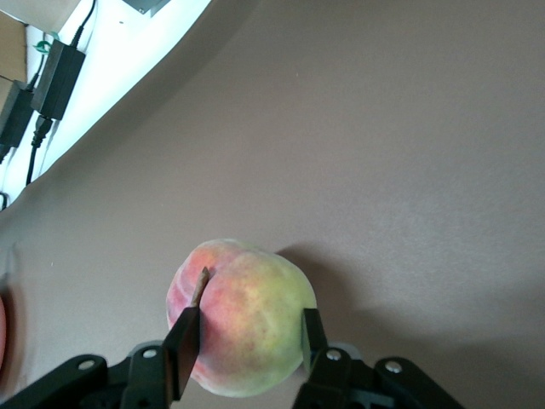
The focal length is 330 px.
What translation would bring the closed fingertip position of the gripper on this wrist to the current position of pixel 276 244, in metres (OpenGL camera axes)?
(0.012, 0.032, -0.073)

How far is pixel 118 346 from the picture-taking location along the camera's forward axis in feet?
1.07

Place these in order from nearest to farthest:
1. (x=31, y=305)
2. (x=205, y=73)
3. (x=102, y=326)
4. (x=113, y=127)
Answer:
(x=205, y=73) < (x=102, y=326) < (x=113, y=127) < (x=31, y=305)

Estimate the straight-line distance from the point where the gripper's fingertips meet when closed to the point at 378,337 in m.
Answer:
0.07

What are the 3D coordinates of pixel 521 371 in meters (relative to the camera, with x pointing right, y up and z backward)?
(0.112, -0.075, -0.148)

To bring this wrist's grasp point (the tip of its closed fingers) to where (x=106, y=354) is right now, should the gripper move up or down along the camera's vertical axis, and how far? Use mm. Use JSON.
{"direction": "down", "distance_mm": 94}

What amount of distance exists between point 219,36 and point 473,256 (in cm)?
28.8

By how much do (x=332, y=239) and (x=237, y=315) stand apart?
93mm

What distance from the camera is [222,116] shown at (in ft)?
0.96

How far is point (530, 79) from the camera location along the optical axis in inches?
6.47

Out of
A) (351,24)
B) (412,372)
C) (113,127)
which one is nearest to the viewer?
(412,372)

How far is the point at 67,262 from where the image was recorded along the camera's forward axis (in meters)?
0.42

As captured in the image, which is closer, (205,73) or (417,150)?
(417,150)

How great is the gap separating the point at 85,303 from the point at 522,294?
1.338 ft

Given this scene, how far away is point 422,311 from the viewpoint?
0.17 m

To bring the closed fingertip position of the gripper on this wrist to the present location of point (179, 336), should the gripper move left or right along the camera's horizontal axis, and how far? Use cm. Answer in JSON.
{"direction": "left", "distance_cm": 2.7}

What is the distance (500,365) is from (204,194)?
232mm

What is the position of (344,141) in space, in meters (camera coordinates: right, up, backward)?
(0.046, 0.043, -0.219)

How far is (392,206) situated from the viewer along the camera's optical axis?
19.4 cm

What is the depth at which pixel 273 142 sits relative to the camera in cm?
25.4

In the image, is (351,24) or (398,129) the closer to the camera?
(398,129)

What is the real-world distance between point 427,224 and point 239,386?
0.13 m

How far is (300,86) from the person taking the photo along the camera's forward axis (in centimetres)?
24.9

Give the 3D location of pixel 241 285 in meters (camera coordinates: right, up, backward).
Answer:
(-0.015, -0.036, -0.147)

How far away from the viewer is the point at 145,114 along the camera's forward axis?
37.1cm

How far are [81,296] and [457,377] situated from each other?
390 mm
